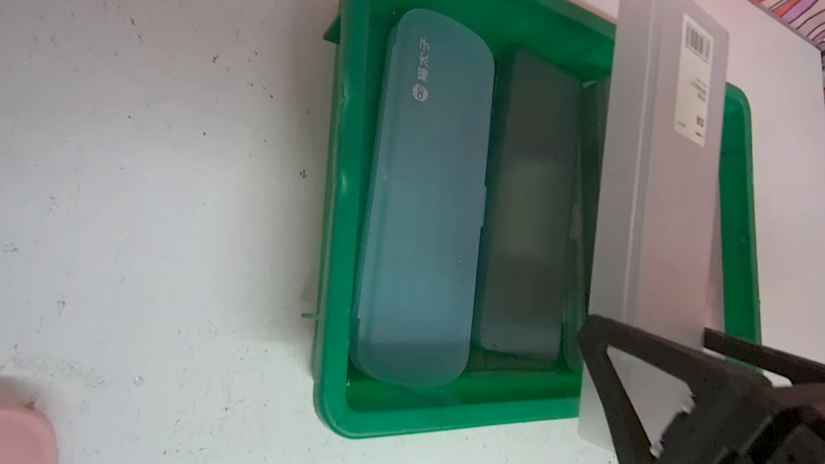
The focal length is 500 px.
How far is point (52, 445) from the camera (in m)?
0.210
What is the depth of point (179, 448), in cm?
23.9
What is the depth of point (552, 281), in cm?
34.2
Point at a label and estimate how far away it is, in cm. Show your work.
Location: (694, 63)
Opposite edges: (689, 138), (699, 25)
Span in the image = sqrt((699 - 689)^2 + (138 - 25)^2) = 113 px
Actual span ≈ 5.6 cm
Depth = focal length * actual span / span in the image = 500 * 5.6 / 113 = 24.8 cm
